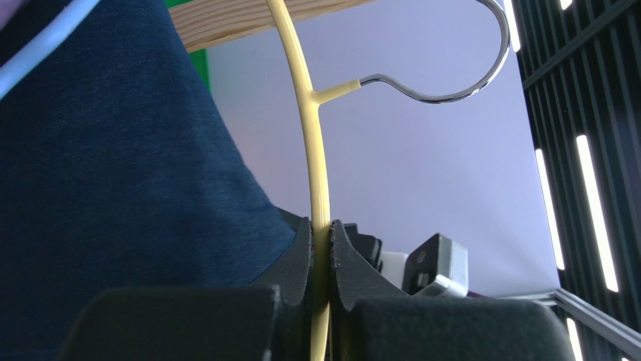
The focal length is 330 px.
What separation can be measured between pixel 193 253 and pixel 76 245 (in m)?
0.057

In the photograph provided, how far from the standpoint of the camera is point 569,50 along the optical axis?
2.315m

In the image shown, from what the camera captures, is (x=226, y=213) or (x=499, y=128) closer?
(x=226, y=213)

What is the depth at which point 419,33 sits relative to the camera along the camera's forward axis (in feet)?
2.951

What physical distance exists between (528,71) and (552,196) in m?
1.182

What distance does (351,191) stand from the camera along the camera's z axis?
93.0cm

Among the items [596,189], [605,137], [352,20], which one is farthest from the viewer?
[596,189]

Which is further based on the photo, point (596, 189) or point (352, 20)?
point (596, 189)

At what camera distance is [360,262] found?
3.74 inches

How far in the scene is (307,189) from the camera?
3.138ft

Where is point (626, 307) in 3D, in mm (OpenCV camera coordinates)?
(2103, 862, 2243)

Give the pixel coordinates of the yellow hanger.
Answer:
(308, 128)

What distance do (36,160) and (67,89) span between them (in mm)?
38

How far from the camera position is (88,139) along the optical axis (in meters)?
0.160

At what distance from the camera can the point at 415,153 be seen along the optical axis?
89.8 cm

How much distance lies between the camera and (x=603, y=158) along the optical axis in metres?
2.214

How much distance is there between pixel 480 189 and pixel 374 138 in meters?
0.315

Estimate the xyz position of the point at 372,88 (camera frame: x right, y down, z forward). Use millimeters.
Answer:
(136, -271, 924)
